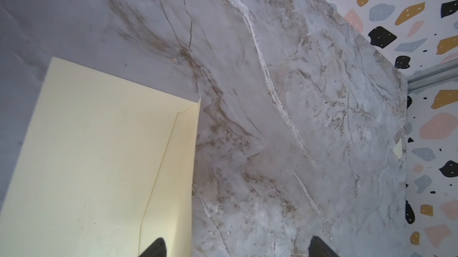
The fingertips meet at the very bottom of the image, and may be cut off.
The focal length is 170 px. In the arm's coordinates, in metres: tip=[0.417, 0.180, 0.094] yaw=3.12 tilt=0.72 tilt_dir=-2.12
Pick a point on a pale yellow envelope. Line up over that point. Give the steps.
Pale yellow envelope: pixel (99, 192)
Where the gripper would land: (203, 216)
Offset right in the picture ≈ -0.083 m
Offset up in the picture ≈ 0.025 m
Picture right, in the arm's axes = (cos(yaw), sin(yaw)) = (cos(3.12), sin(3.12)) = (-1.000, 0.022)
Picture up, in the arm's axes = (-sin(yaw), cos(yaw)) = (-0.022, -1.000)
Move = offset right * picture right + offset up * picture up = -0.083 * (-1.000, 0.022) + 0.025 * (-0.022, -1.000) = (0.082, -0.027) m
Target = tip + move = (0.417, 0.180) + (0.082, -0.027) = (0.499, 0.153) m
Length of the move = sqrt(0.082^2 + (-0.027)^2) = 0.086 m
Lined up before the move (within 0.02 m)? 0.086 >= 0.02, so no
